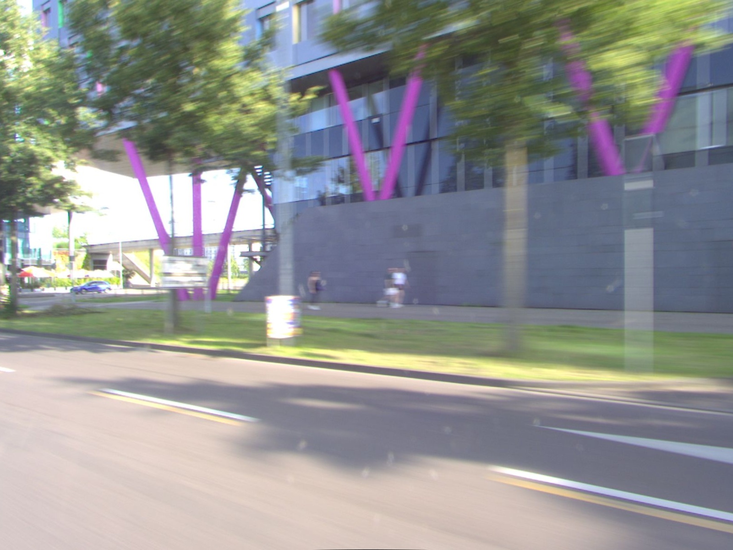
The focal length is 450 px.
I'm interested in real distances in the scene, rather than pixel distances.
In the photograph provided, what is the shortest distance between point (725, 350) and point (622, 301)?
27.0 ft

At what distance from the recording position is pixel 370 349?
32.4 ft

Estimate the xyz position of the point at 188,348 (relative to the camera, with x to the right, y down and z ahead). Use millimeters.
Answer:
(-4098, 1613, 10337)

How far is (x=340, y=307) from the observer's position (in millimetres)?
20995

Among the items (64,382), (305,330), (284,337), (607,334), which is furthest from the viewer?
(305,330)

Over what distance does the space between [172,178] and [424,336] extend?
340 inches

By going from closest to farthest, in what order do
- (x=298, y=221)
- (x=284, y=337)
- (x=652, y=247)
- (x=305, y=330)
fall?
(x=284, y=337) < (x=305, y=330) < (x=652, y=247) < (x=298, y=221)

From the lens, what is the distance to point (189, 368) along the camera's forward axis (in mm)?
8323

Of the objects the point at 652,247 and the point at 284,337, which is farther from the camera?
the point at 652,247

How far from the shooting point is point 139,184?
32.1m

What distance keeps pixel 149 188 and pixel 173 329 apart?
22410 millimetres

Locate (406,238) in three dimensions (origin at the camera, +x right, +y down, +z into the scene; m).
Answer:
(1.91, -1.66, 21.28)

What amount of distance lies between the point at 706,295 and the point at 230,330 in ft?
52.5

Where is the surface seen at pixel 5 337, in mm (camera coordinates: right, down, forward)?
(-10794, 1792, 13488)

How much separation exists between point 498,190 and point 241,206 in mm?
19798

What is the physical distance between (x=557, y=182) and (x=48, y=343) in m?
17.9

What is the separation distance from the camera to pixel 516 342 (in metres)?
8.33

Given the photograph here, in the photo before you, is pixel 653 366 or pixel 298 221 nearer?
pixel 653 366

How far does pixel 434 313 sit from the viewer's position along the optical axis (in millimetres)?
17453

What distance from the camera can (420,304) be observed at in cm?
2093

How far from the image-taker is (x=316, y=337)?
1195 cm

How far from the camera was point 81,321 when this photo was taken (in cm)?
1620

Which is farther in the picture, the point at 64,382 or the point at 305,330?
the point at 305,330
